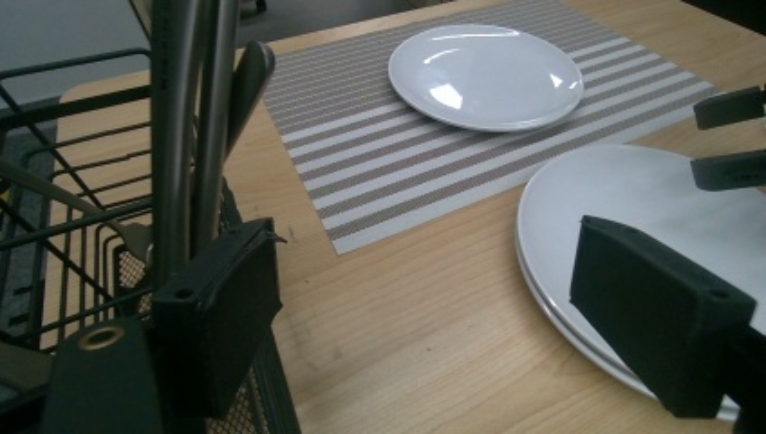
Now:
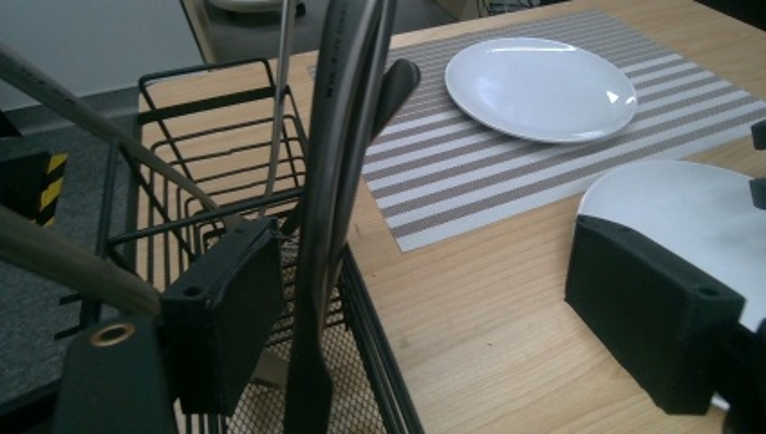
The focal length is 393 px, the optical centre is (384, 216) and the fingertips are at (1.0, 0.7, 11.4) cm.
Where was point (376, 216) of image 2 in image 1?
[312, 217]
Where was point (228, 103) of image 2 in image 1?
[110, 103]
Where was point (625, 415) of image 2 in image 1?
[567, 415]
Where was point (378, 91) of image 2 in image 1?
[229, 79]
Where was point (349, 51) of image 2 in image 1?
[182, 33]
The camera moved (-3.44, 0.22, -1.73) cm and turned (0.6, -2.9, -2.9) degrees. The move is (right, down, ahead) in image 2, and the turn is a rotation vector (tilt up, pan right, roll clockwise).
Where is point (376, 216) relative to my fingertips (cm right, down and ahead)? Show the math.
In image 1: (312, 217)
Lens distortion: small
Corrected for the turn = (312, 217) rotated by (-0.6, 2.9, 2.9) degrees = (332, 218)
Shift in x = 332 - 376 = -44 px
Pixels from centre = 332 - 384 = -52 px
Depth = (focal length * move right - pixels from centre * move ahead) / shift = (393 * (-3.44) - (-52) * (-1.73)) / (-44) = (-1351.92 - 89.96) / (-44) = -1441.88 / (-44) = 32.8 cm
Right of the camera = (x - centre x) * depth / focal length = (376 - 384) * 32.8 / 393 = -0.7 cm
Down from the camera = (y - centre y) * depth / focal length = (216 - 216) * 32.8 / 393 = 0.0 cm
Offset = (right, down, depth) - fingertips = (-0.7, 0.0, 32.8) - (1.0, 0.7, 11.4) = (-1.7, -0.7, 21.4) cm
Would closing now pinch that exact spot? no
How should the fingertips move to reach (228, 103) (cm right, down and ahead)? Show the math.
In image 1: (110, 103)
Lens distortion: small
Corrected for the turn = (110, 103) rotated by (-0.6, 2.9, 2.9) degrees = (145, 98)
Shift in x = 145 - 228 = -83 px
Pixels from centre = 145 - 384 = -239 px
Depth = (focal length * move right - pixels from centre * move ahead) / shift = (393 * (-3.44) - (-239) * (-1.73)) / (-83) = (-1351.92 - 413.47) / (-83) = -1765.39 / (-83) = 21.3 cm
Right of the camera = (x - centre x) * depth / focal length = (228 - 384) * 21.3 / 393 = -8.5 cm
Down from the camera = (y - centre y) * depth / focal length = (103 - 216) * 21.3 / 393 = -6.1 cm
Offset = (right, down, depth) - fingertips = (-8.5, -6.1, 21.3) - (1.0, 0.7, 11.4) = (-9.5, -6.8, 9.9) cm
Would closing now pinch that exact spot? no
